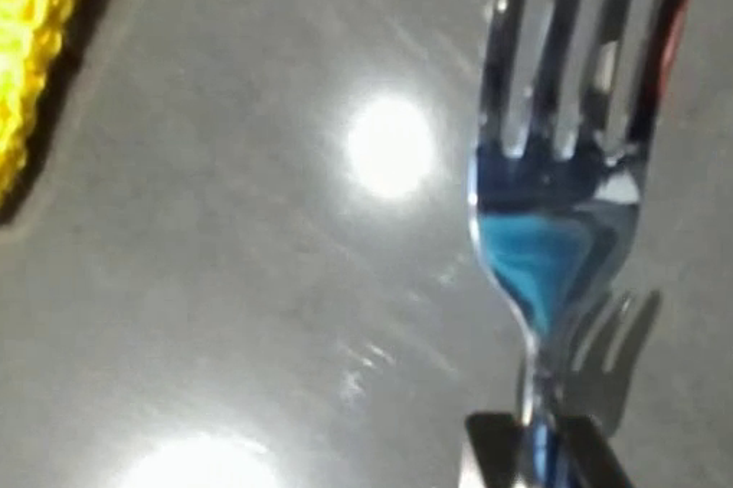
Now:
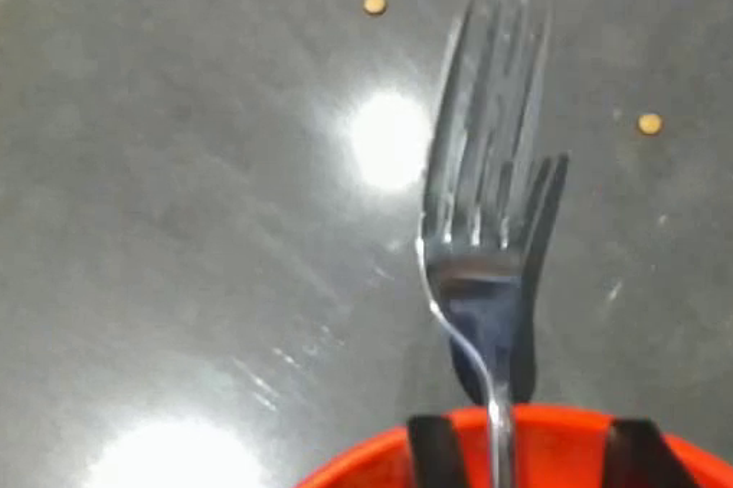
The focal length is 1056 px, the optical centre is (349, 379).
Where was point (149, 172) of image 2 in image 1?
[271, 262]
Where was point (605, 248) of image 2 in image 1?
out of view
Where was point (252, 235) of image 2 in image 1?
[382, 324]
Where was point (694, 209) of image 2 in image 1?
out of view
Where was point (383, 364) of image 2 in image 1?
hidden
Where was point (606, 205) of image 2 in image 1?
out of view
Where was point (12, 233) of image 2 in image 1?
[134, 331]
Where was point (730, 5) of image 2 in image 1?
out of view
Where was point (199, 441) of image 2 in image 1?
out of view
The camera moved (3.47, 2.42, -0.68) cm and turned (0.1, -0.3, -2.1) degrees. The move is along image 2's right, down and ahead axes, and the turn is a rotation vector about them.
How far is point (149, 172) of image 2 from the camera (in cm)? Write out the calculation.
In image 1: (271, 262)
Lens distortion: small
Corrected for the turn = (271, 262) rotated by (-0.1, 0.3, 2.1) degrees = (281, 261)
Disparity in x = 281 - 149 = 132 px
Pixels from centre = 281 - 349 = -68 px
Depth = (focal length · move right - pixels from centre · move ahead) / disparity = (1056 · 3.47 - (-68) · (-0.68)) / 132 = (3664.32 - 46.24) / 132 = 3618.08 / 132 = 27.4 cm
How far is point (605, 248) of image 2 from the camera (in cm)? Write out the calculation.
In image 1: out of view, so can't triangulate
Estimated depth ≈ 26.8 cm
